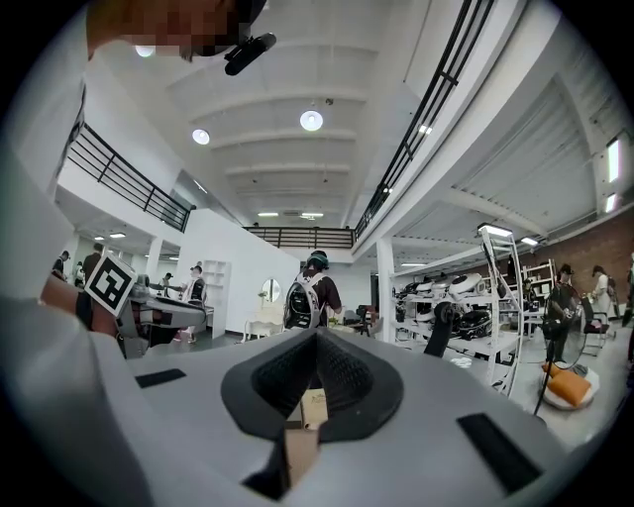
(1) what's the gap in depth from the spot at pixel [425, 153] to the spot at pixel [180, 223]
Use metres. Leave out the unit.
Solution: 2.82
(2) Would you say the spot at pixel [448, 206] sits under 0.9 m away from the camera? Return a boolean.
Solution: False
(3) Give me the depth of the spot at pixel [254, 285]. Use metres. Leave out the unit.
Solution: 3.58
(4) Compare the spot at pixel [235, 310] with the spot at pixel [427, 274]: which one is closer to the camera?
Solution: spot at pixel [427, 274]
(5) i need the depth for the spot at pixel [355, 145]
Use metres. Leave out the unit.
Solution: 4.62
